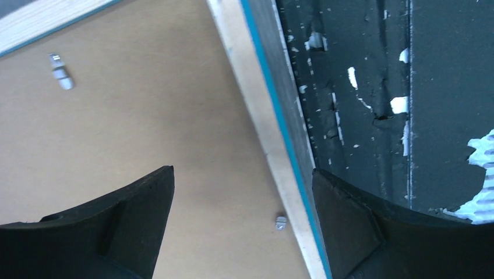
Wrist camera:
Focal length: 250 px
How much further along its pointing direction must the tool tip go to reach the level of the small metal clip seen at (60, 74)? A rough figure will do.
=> Around 2 inches to go.
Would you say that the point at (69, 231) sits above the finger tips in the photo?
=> No.
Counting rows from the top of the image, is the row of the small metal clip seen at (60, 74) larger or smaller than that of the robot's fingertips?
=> The row number is smaller for the small metal clip seen at (60, 74).
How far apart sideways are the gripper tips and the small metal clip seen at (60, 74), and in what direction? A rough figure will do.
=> Approximately 5 inches left.
